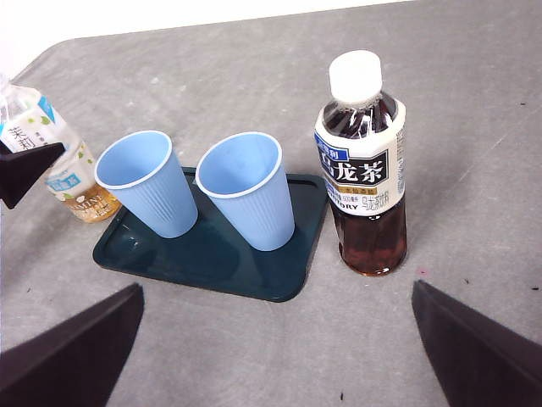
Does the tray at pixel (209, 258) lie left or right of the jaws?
Left.
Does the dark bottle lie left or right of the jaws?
Right.
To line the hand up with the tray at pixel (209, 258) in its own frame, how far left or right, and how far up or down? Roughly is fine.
8 cm to the left, 14 cm down.
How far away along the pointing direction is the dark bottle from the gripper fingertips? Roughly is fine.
About 13 cm.
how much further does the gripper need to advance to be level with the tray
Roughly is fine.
About 27 cm.
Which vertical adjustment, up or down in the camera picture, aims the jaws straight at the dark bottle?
Up.
